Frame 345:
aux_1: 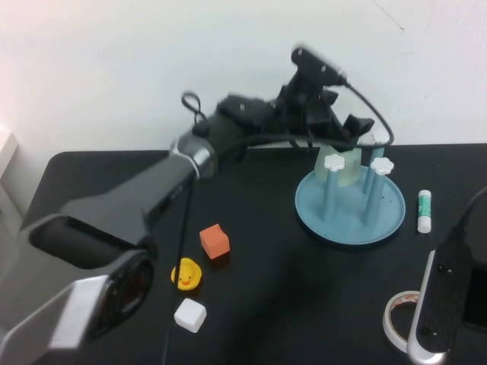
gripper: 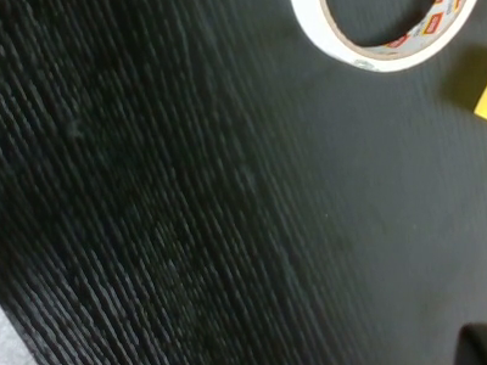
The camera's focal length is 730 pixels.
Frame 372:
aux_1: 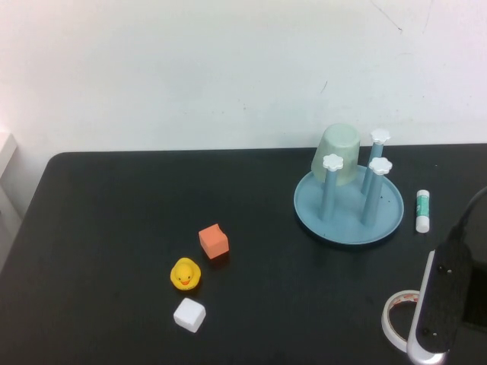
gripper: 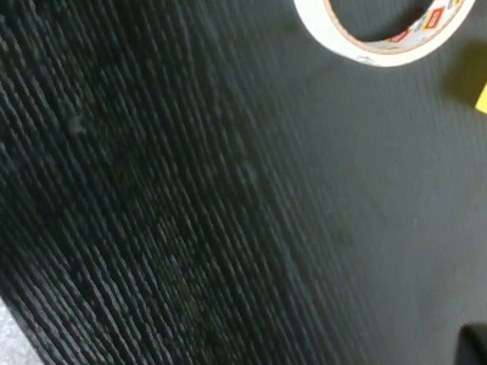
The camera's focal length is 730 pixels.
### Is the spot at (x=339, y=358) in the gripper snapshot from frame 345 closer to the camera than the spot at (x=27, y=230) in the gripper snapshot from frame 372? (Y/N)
N

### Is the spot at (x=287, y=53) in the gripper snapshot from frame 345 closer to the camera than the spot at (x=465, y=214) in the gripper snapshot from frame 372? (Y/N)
Y

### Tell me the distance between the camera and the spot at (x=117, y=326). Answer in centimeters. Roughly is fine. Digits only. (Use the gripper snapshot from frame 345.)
37

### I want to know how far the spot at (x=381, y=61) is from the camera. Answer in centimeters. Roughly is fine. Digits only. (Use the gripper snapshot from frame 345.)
37

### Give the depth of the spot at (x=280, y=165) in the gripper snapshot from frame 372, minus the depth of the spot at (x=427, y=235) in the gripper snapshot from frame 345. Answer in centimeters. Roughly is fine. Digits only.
-6

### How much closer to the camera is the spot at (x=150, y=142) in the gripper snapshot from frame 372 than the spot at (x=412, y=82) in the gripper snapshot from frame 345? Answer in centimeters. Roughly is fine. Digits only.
6

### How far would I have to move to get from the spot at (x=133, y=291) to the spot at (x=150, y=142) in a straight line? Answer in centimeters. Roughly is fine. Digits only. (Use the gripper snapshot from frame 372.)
8

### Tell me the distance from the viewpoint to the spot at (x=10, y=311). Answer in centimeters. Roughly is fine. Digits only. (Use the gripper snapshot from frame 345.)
33

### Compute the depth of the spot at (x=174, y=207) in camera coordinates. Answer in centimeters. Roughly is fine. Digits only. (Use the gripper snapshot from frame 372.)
36

